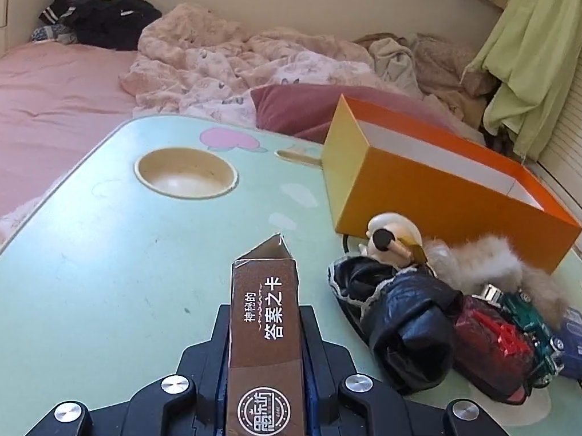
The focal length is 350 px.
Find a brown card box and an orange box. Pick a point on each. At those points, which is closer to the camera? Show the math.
Brown card box: pixel (265, 349), depth ≈ 8.7 cm
Orange box: pixel (442, 199), depth ≈ 24.9 cm
Compare the depths: 8.7 < 24.9
Closer: brown card box
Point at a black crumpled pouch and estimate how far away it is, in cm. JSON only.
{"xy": [408, 330], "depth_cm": 16.4}
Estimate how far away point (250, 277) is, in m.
0.104
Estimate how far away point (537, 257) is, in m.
0.276
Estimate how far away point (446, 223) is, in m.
0.260
